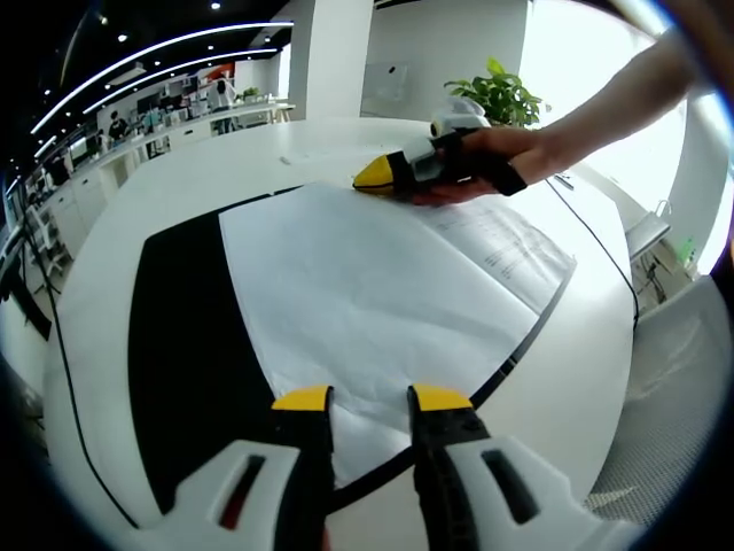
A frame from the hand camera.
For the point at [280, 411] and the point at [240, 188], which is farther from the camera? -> the point at [240, 188]
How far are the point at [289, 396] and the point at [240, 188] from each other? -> 31.7 centimetres
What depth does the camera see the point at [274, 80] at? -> 435.8 centimetres
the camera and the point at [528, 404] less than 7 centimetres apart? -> no
